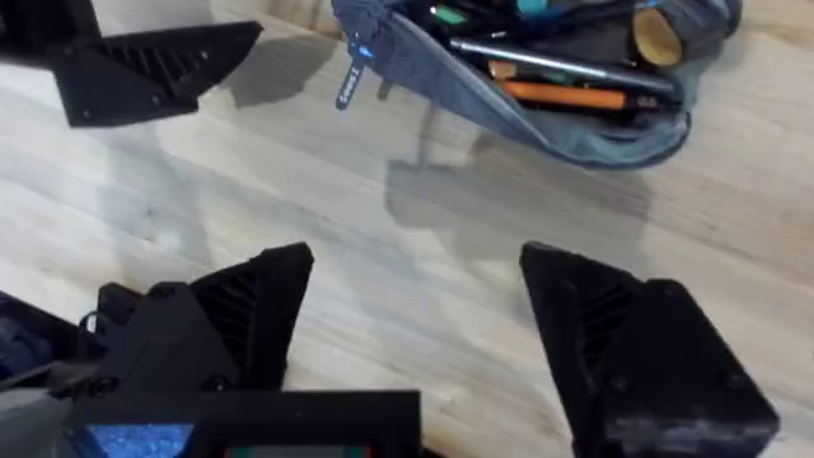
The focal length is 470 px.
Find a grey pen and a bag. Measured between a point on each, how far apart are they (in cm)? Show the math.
Grey pen: at (659, 84), depth ≈ 27.8 cm
Bag: at (391, 46), depth ≈ 27.7 cm
Difference in the image plane ≈ 16.2 cm
Depth difference = 27.8 - 27.7 = 0.1 cm
Distance = √(difference in the image plane² + depth difference²) = √(16.2² + 0.1²) = 16.2 cm
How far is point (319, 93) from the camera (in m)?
0.363
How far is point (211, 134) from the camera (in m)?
0.394
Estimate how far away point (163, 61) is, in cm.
23.6
